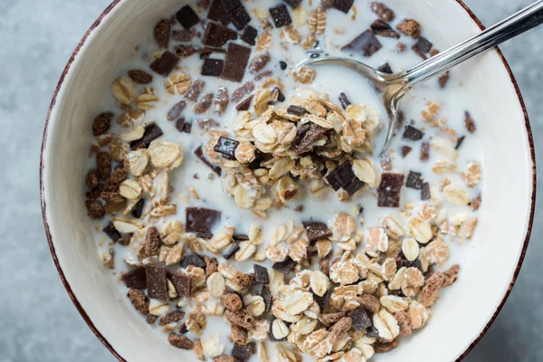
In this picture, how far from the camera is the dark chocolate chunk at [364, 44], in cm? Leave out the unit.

31.8

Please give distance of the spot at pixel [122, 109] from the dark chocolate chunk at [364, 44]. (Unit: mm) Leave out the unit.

83

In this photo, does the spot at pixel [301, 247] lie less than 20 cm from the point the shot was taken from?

No.

